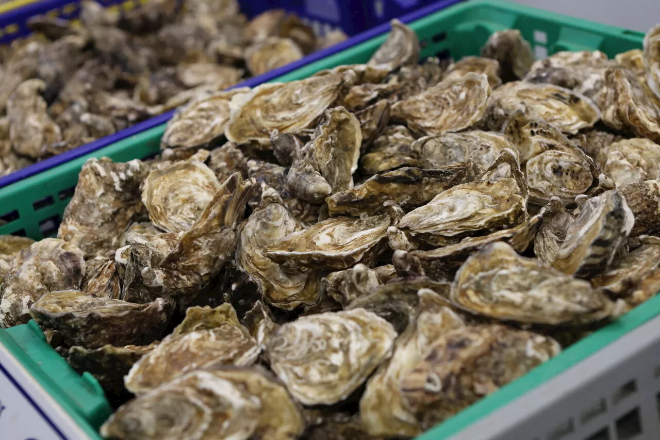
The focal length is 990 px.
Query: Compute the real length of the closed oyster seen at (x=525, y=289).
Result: 3.9 inches.
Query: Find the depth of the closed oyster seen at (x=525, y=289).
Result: 24.3 inches.
